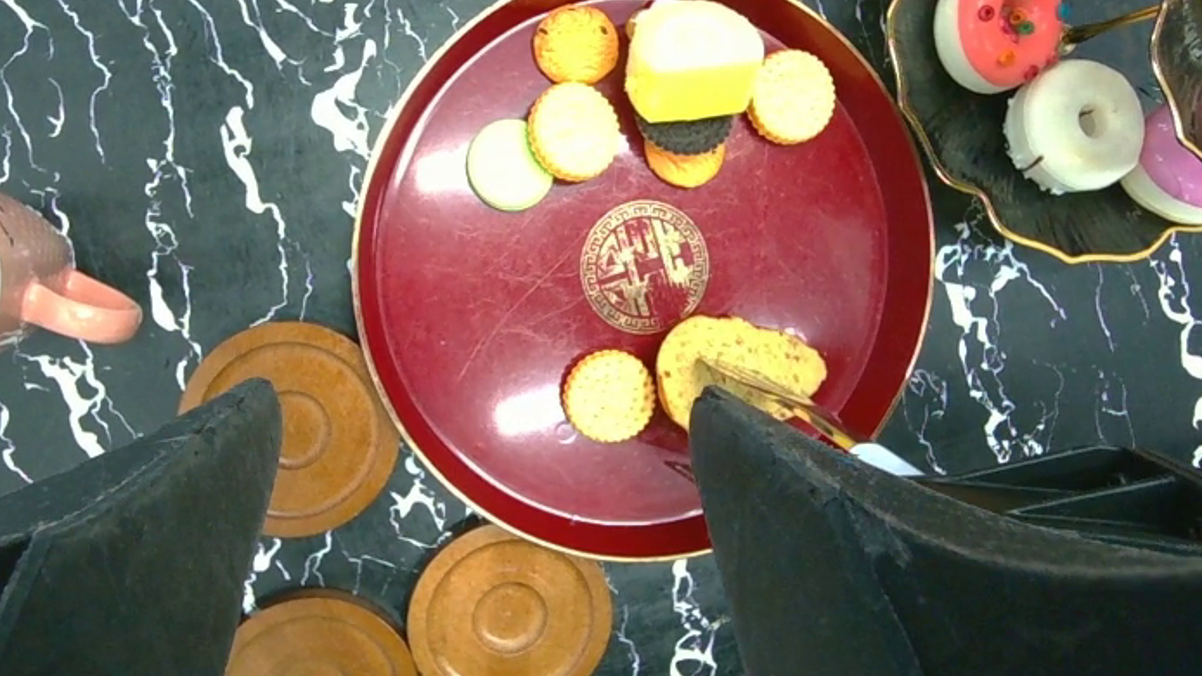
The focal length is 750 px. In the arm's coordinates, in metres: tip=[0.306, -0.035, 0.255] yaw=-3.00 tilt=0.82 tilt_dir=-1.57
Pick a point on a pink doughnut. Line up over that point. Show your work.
Pink doughnut: at (1000, 9)
Going straight down, the gripper lands at: (421, 304)
Error right in the picture ≈ 0.286 m
Error up in the picture ≈ 0.147 m
Picture right, in the arm's axes = (cos(yaw), sin(yaw)) = (cos(-3.00), sin(-3.00)) = (-0.990, -0.141)
Picture up, in the arm's axes = (-sin(yaw), cos(yaw)) = (0.141, -0.990)
Move = error right × picture right + error up × picture up = 0.286 × (-0.990, -0.141) + 0.147 × (0.141, -0.990) = (-0.262, -0.186) m
New position = tip + move = (0.306, -0.035) + (-0.262, -0.186) = (0.044, -0.221) m
Distance to move = √((-0.262)² + (-0.186)²) = 0.321 m
Lined up before moving (within 0.02 m)? 0.321 ≥ 0.02, so no
